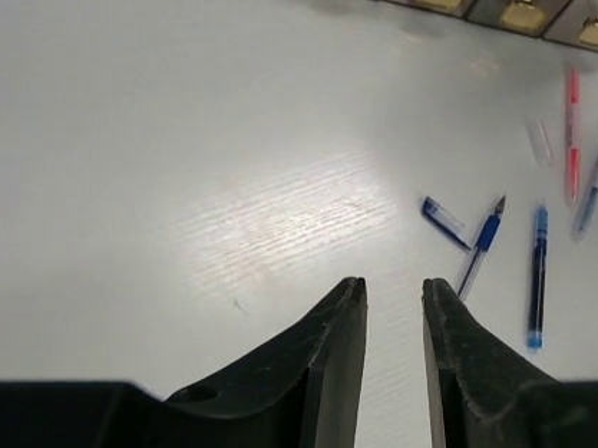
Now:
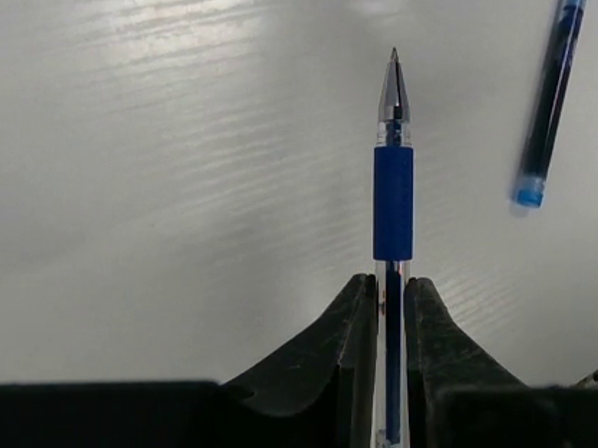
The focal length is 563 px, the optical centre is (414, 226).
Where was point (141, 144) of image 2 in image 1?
hidden
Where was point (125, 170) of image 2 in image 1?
hidden
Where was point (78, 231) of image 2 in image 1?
hidden
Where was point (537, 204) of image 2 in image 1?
[540, 345]
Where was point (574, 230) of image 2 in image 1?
[564, 359]
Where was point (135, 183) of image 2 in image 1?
hidden
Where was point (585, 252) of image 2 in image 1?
[574, 371]
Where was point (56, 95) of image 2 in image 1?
hidden
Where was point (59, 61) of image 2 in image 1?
[311, 306]
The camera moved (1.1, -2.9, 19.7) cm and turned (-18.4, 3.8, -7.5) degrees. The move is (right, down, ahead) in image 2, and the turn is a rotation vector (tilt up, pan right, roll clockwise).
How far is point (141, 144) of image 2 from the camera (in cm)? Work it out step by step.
Same point in image 1: hidden, so can't triangulate
Depth by eye ≈ 16.4 cm
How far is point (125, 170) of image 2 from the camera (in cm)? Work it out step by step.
Same point in image 1: hidden, so can't triangulate
Depth by eye ≈ 16.2 cm
